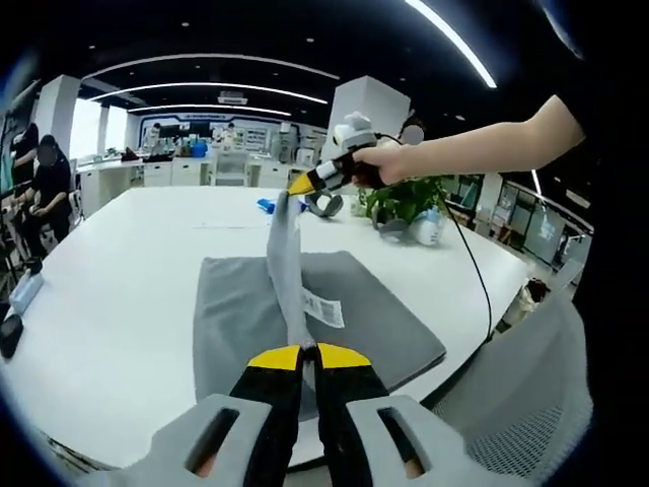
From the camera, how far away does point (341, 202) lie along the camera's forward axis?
0.80 meters

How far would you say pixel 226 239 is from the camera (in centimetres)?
50.4

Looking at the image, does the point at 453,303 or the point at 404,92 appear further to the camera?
the point at 404,92

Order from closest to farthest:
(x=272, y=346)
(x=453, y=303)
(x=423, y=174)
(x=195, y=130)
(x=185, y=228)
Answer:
1. (x=272, y=346)
2. (x=423, y=174)
3. (x=453, y=303)
4. (x=185, y=228)
5. (x=195, y=130)

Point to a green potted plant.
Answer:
(401, 198)

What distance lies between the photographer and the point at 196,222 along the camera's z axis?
560 millimetres

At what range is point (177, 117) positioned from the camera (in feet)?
14.21

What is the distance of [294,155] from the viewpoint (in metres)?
3.66

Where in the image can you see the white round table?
(122, 294)

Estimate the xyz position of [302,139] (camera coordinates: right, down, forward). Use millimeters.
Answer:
(-380, -3109, 5666)

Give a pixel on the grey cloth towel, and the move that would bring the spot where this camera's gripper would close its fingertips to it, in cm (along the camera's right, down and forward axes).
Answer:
(335, 304), offset (3.6, 4.8, 23.3)

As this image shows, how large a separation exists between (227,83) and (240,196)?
5.03 metres

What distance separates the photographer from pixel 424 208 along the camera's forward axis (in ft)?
2.41

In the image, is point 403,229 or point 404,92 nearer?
point 403,229

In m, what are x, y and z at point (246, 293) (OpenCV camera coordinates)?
(-0.114, 0.077, 0.337)

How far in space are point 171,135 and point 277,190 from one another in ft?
18.66

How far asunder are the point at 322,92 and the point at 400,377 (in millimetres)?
5503

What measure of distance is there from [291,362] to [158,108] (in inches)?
282.74

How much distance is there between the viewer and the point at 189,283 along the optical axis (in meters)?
0.32

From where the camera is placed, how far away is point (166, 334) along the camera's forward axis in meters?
0.22
